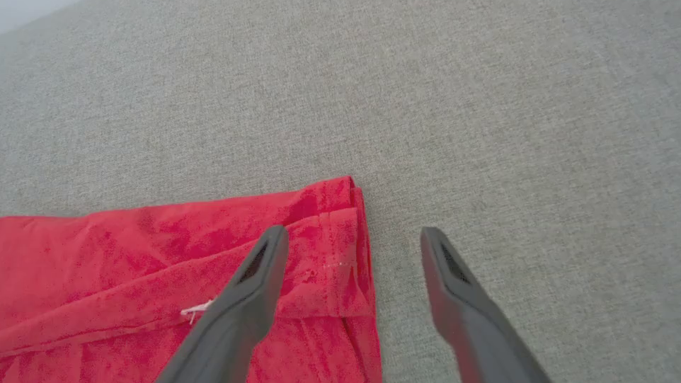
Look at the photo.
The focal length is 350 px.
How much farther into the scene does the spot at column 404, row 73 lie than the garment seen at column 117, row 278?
Roughly 3.6 centimetres farther from the camera.
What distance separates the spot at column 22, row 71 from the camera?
I'd say 29.2 centimetres.
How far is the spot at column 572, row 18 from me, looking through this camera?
I'd say 19.6 centimetres.
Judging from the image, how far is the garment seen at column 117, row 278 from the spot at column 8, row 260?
It's about 7.1 centimetres.
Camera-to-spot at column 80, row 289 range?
About 16.5 centimetres from the camera.
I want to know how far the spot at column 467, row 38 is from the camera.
Depth: 20.3 centimetres.
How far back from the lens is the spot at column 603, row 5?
Depth: 19.7 centimetres.
